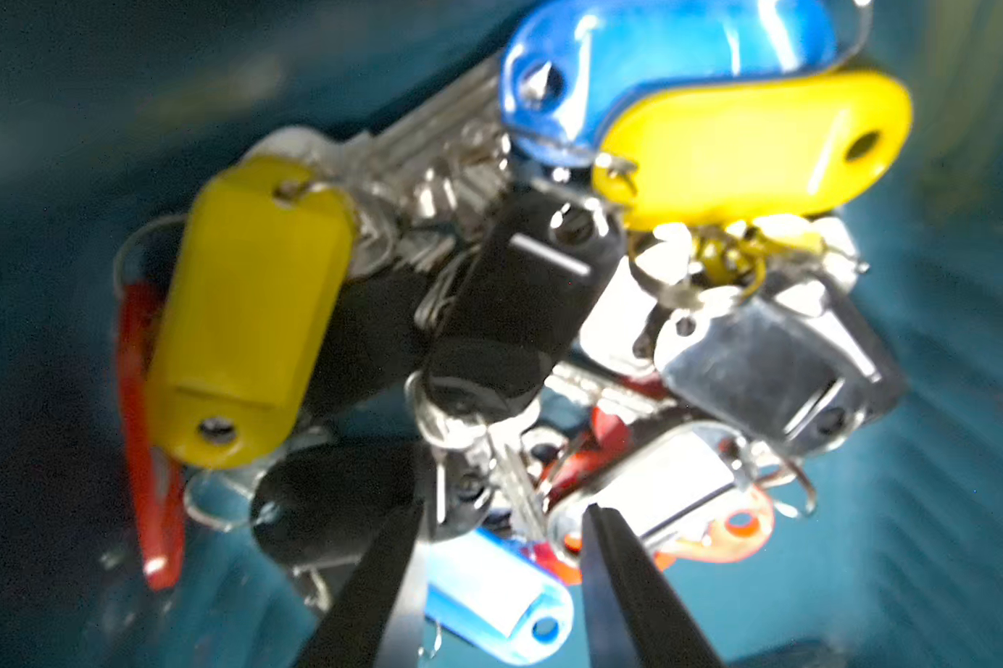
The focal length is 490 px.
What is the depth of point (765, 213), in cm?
7.5
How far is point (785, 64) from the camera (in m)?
0.066
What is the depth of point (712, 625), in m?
0.149
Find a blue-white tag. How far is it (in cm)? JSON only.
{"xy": [503, 605], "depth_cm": 11.0}
